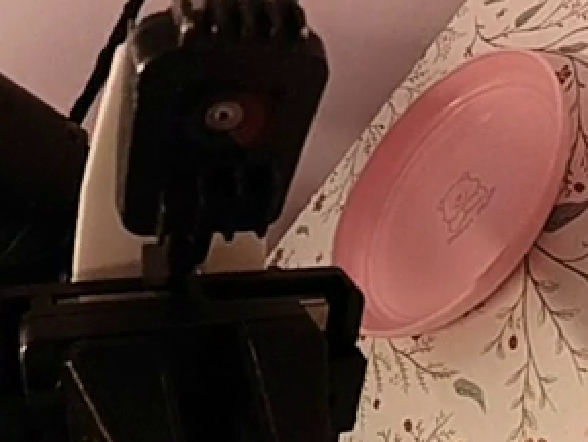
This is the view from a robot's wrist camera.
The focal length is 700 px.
1. Give me the range from the camera to point (x=296, y=363). Report lengths in mm. Roughly is fine.
155 mm
2. Give me the range from the camera to point (x=87, y=303). Report lengths in mm. Roughly is fine.
161 mm
3. Give me the range from the camera to point (x=359, y=140). Report lengths in mm. Roughly is fine.
610 mm
4. Give me the range from the camera to point (x=437, y=385). Report lengths in mm. Roughly is fine.
360 mm
5. Give me the range from the camera to point (x=423, y=142). Report lengths in mm. Roughly is fine.
481 mm
6. Give me the range from the camera to point (x=56, y=56). Report lengths in mm. Roughly is fine.
596 mm
7. For this image, determine the depth of point (x=466, y=7). Report lengths in mm. Roughly is fine.
560 mm
8. Find the real distance, not the image one, between point (x=437, y=385) and point (x=359, y=140). Report lengths in mm. Roughly is fine.
297 mm
